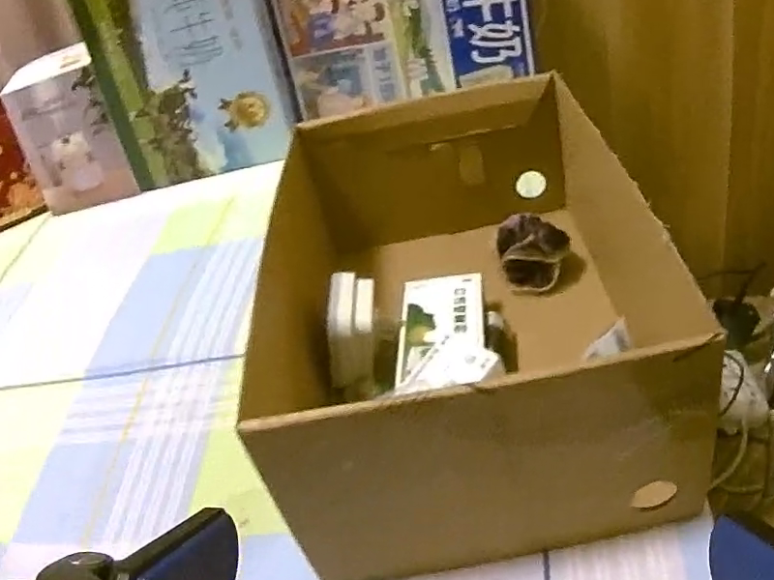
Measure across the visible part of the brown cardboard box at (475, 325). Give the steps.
Physical size ≈ 22.3 cm
Endpoints: (244, 372), (694, 282)
Apparent size = sqrt((694 - 244)^2 + (372 - 282)^2) = 459 px
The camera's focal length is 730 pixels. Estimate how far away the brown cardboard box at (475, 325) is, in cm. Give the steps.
Depth = focal length * physical size / apparent size = 730 * 22.3 / 459 = 35.5 cm
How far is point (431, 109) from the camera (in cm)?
55.5
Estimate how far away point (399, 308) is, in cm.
56.3
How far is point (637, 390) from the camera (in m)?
0.310
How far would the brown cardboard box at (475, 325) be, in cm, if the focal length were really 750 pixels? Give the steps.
Depth = focal length * physical size / apparent size = 750 * 22.3 / 459 = 36.4 cm
